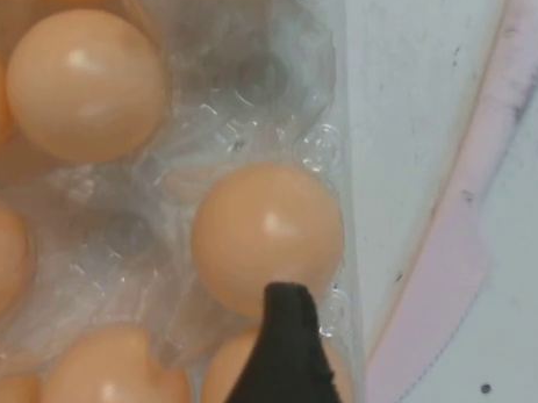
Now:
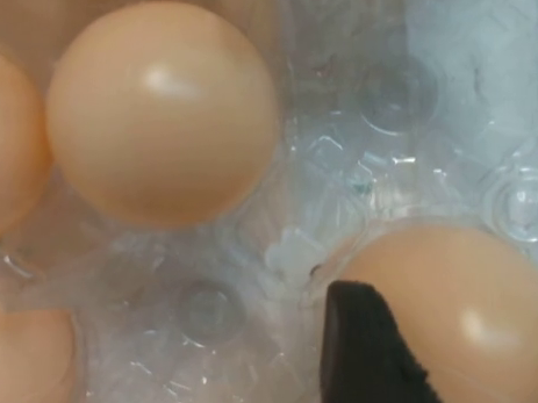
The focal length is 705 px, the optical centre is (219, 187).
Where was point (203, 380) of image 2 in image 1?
[122, 279]
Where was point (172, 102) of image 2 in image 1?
[85, 77]
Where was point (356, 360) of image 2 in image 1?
on the gripper
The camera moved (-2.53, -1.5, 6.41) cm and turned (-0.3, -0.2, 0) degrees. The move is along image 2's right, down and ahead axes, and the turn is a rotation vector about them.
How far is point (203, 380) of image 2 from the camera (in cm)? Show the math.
Same point in image 1: (122, 279)
Lens distortion: small
Without the rotation = (122, 279) rotated by (0.3, 0.2, 0) degrees = (125, 275)
Parallax in y = 275 - 380 = -105 px
Pixels from centre = 275 - 187 = 88 px
Depth = (focal length · move down - pixels from centre · move ahead) / parallax = (705 · (-1.5) - 88 · 6.41) / (-105) = (-1057.5 - 564.08) / (-105) = -1621.58 / (-105) = 15.4 cm
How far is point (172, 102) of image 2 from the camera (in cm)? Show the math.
Same point in image 1: (85, 77)
Lens distortion: small
Without the rotation = (85, 77) rotated by (0.3, 0.2, 0) degrees = (87, 73)
Parallax in x = 87 - 172 = -85 px
Pixels from centre = 87 - 219 = -132 px
Depth = (focal length · move right - pixels from centre · move ahead) / parallax = (705 · (-2.53) - (-132) · 6.41) / (-85) = (-1783.65 - (-846.12)) / (-85) = -937.53 / (-85) = 11.0 cm
